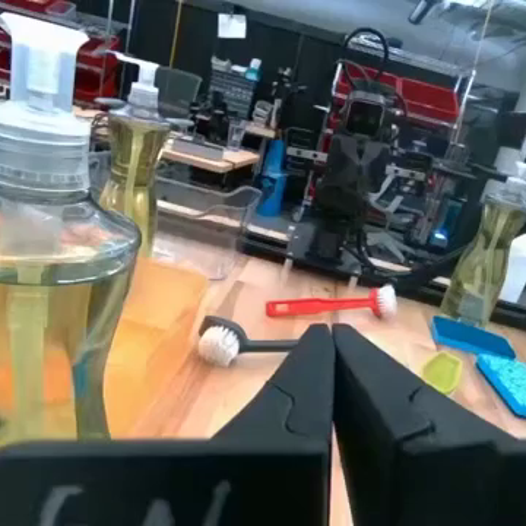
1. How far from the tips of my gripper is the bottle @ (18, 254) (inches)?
3.4
